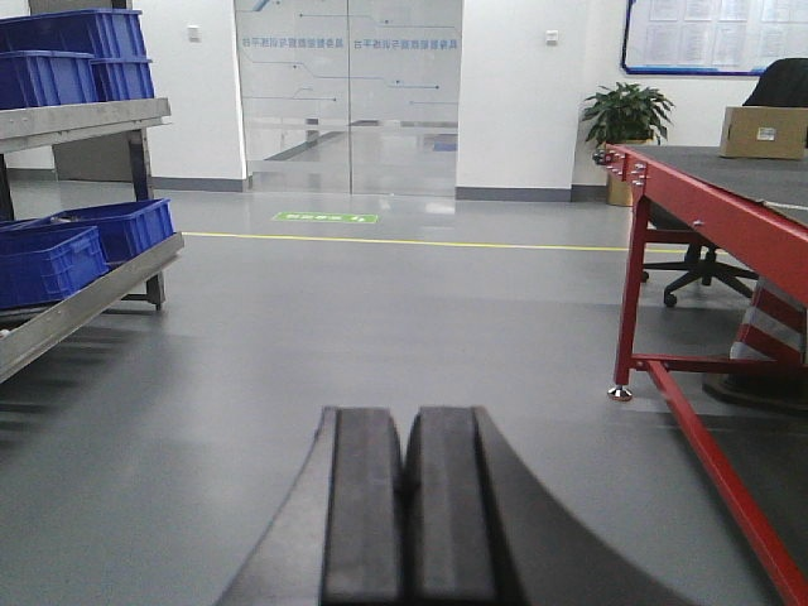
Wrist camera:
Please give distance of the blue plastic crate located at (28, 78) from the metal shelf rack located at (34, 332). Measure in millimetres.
about 679 mm
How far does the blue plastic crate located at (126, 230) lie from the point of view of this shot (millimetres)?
about 2185 mm
